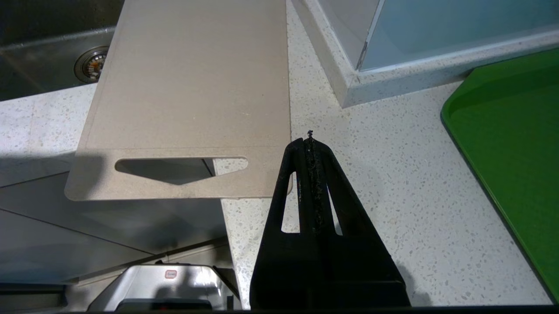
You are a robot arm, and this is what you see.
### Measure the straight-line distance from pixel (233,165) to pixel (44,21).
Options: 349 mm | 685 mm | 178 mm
685 mm

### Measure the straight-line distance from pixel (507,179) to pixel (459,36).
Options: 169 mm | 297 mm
169 mm

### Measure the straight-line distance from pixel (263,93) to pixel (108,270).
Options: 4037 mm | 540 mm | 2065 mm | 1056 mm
1056 mm

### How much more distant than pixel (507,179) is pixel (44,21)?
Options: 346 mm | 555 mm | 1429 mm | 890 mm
346 mm

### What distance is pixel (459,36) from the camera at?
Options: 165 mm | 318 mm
318 mm

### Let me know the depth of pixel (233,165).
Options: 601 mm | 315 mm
315 mm

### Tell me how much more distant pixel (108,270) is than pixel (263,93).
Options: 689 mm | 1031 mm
689 mm

